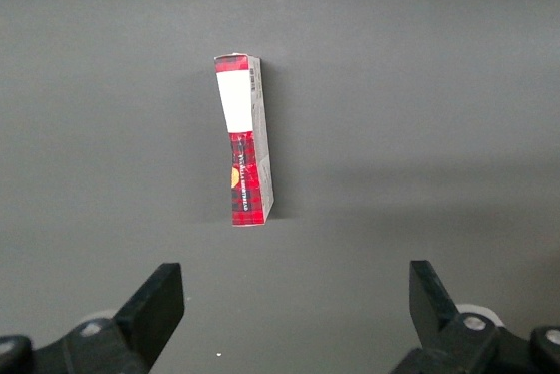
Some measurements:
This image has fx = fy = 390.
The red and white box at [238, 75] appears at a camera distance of 44.0 centimeters.
